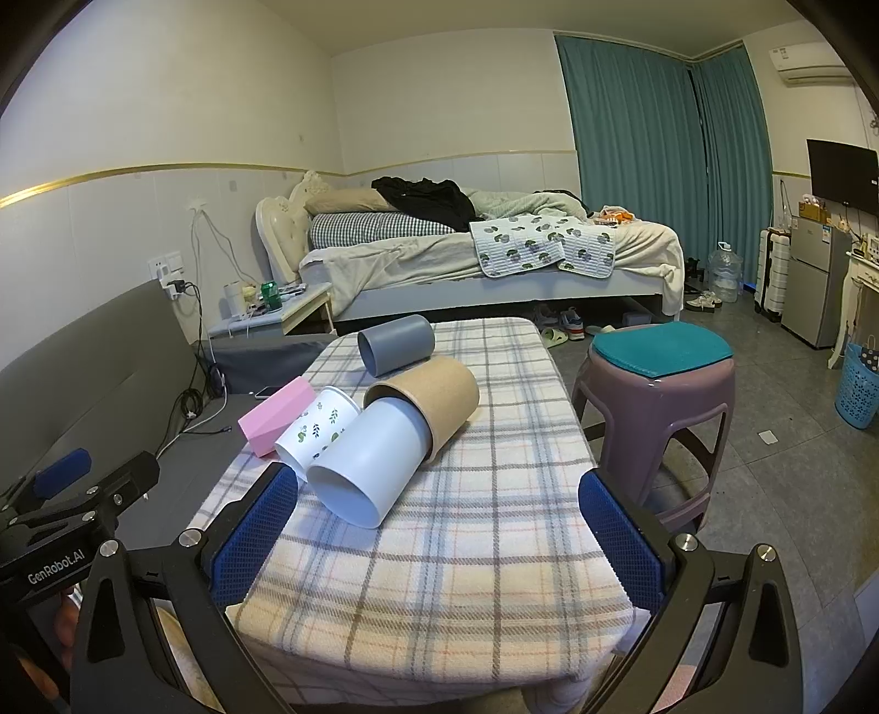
**Question:** Which side of the image would the purple stool at (x=645, y=412) move toward on its way to the tan cup at (x=440, y=388), the left or the right? Return JSON.
**Answer:** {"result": "left"}

**Question:** Consider the plain white cup at (x=364, y=472). Is the purple stool at (x=645, y=412) to its right or its left in the image? Return JSON.
**Answer:** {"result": "right"}

**Question:** Fingers open to 1 inch. Is the plain white cup at (x=364, y=472) too wide for them? Return JSON.
**Answer:** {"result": true}

**Question:** Suppose the tan cup at (x=440, y=388) doesn't move. Would the purple stool at (x=645, y=412) have to travel farther from the camera or closer to the camera to reach it? Return JSON.
**Answer:** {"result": "closer"}

**Question:** does moving the purple stool at (x=645, y=412) to the plain white cup at (x=364, y=472) mean bringing it closer to the camera or farther from the camera? Return JSON.
**Answer:** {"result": "closer"}

